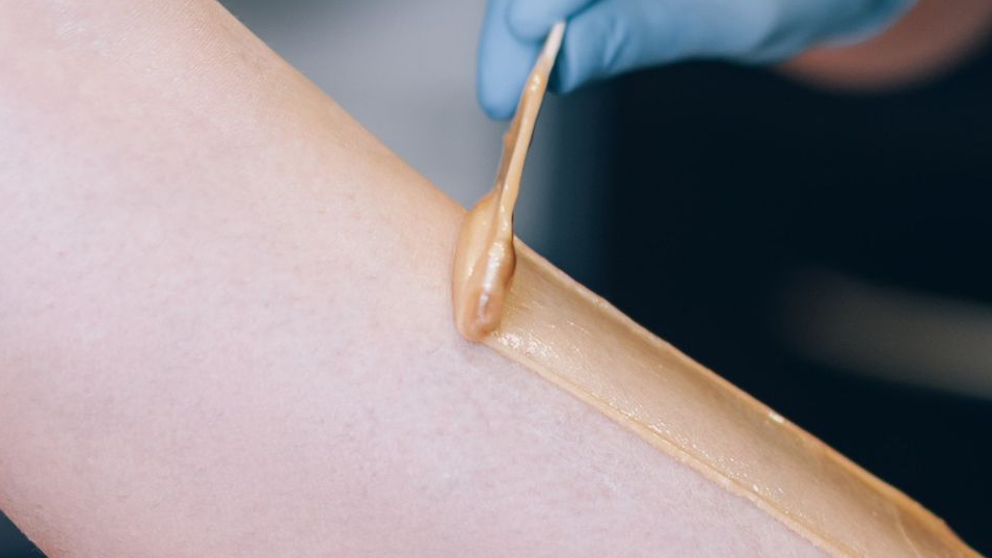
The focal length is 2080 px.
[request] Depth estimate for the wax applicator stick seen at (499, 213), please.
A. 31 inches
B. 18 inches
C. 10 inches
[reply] B
